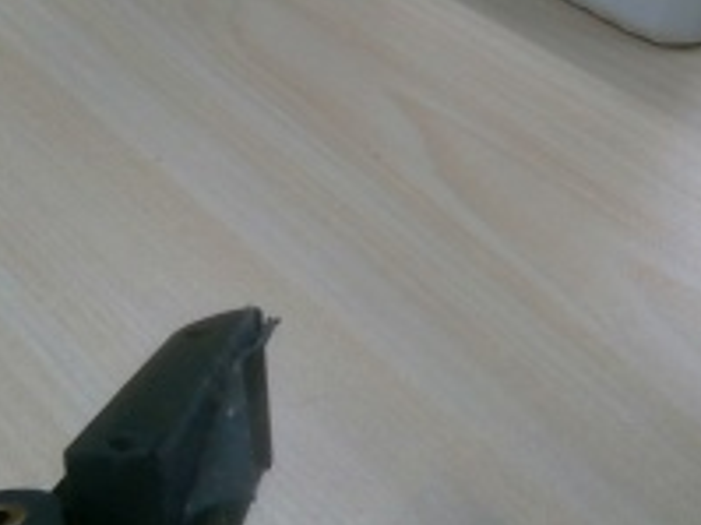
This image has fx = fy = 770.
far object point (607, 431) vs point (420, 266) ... Point (420, 266).
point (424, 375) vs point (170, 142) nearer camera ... Point (424, 375).
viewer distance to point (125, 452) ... 0.07 m.
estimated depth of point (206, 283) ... 0.17 m.
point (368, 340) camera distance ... 0.16 m.
